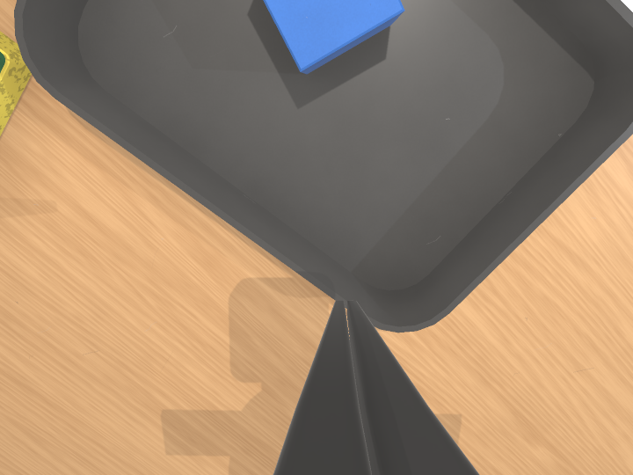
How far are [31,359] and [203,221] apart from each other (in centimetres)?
16.2

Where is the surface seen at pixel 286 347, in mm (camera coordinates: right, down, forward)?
(-20, 72, 284)

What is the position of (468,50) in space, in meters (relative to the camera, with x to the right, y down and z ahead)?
(0.076, -0.094, 0.218)

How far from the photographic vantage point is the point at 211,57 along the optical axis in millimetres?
224

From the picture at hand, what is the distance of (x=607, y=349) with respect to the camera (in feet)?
0.90

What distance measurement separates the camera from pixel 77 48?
224 millimetres

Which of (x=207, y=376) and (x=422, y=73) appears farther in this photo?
(x=207, y=376)

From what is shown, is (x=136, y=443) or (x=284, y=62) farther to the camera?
(x=136, y=443)

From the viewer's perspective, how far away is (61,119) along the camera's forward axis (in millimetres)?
240

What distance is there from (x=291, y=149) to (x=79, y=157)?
0.12 m

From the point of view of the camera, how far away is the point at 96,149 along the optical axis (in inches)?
9.66

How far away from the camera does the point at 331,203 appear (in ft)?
0.81

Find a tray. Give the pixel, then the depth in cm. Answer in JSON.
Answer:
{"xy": [358, 135], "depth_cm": 23.4}

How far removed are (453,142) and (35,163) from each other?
23.6 centimetres

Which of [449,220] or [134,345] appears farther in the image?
[134,345]

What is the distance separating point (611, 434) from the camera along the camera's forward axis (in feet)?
0.97

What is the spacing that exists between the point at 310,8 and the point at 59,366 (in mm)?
279

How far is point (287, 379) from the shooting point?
11.53 inches
